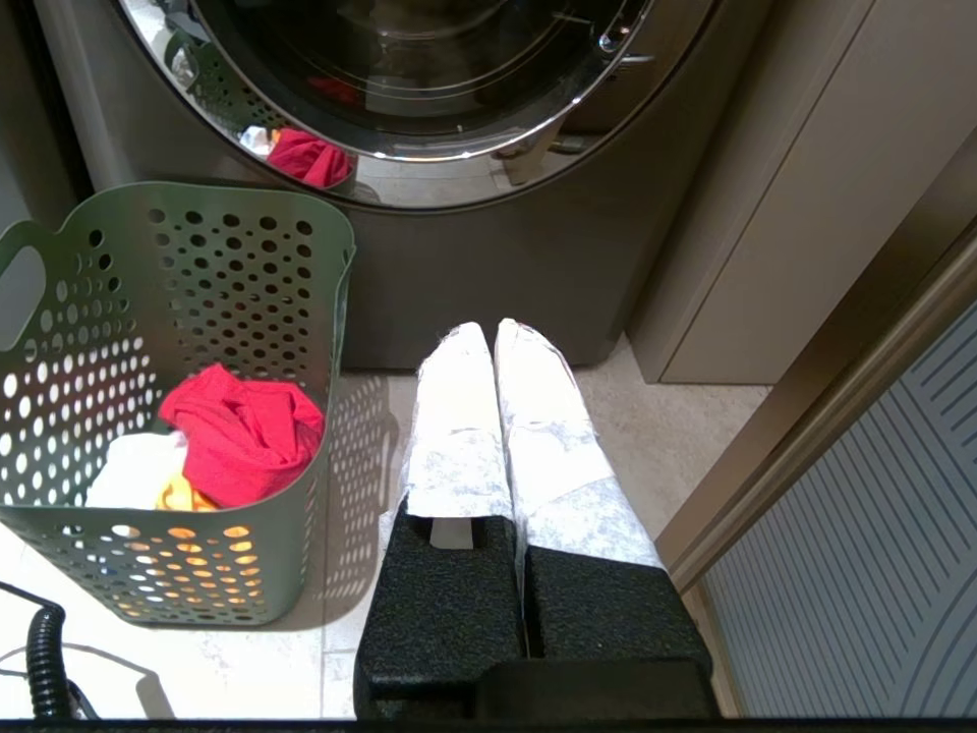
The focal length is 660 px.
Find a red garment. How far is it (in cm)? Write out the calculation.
Pixel: (305, 156)
Edge pixels: (277, 142), (346, 177)
Apparent size = √((346 - 277)² + (177 - 142)²) = 77 px
Physical size ≈ 7.5 cm
Depth = focal length · physical size / apparent size = 660 · 7.5 / 77 = 64.3 cm
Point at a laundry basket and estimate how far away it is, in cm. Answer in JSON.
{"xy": [196, 271], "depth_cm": 75.3}
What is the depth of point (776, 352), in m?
0.953
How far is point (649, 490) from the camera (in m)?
0.870
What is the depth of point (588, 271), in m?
0.833
